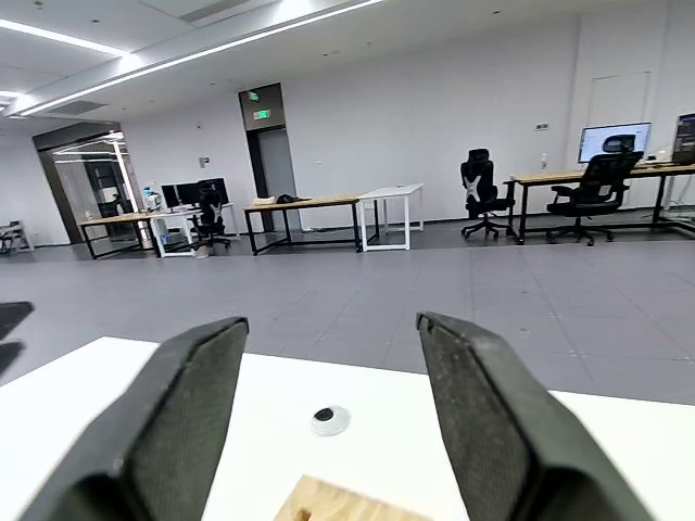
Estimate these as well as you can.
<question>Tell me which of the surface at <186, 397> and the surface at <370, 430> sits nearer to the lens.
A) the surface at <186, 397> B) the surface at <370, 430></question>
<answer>A)</answer>
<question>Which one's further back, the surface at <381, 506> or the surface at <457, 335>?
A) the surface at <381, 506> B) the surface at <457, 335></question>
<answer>A)</answer>
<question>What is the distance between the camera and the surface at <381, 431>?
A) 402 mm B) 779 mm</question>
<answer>A)</answer>
